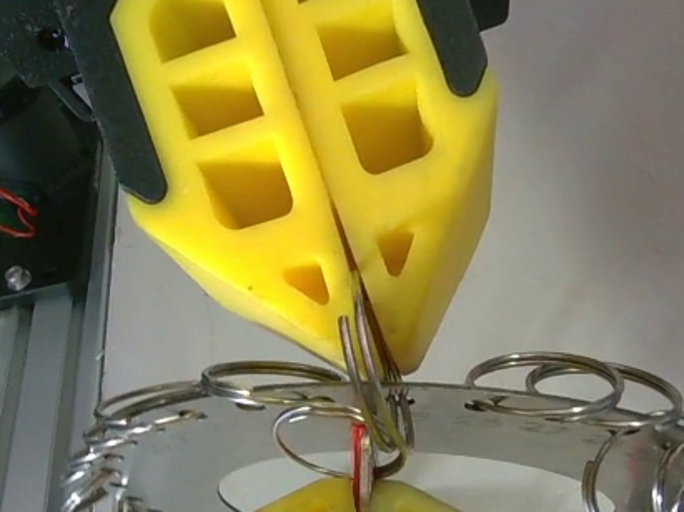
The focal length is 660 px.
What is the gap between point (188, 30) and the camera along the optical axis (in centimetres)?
9.4

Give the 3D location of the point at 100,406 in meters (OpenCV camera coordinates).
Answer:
(-0.105, 0.066, 0.285)

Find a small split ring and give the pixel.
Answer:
(375, 384)

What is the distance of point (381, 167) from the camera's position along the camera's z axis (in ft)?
0.31

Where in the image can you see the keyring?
[491,428]

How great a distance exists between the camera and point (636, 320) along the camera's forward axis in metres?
0.29

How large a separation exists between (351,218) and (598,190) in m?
0.30

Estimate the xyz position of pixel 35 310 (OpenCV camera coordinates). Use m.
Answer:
(-0.167, 0.030, 0.359)

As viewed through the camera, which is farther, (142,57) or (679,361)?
(679,361)

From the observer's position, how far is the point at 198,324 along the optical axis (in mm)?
334

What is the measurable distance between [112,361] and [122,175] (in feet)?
0.86

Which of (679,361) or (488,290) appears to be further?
(488,290)

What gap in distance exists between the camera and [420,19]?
8.7 cm

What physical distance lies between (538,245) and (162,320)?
0.20 meters

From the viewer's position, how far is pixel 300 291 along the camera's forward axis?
0.283 ft

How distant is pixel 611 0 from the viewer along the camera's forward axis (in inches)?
18.13

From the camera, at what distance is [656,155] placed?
0.36m

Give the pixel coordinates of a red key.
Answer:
[361,457]

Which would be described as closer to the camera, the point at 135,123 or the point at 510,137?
the point at 135,123

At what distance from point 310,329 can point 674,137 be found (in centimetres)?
34.9
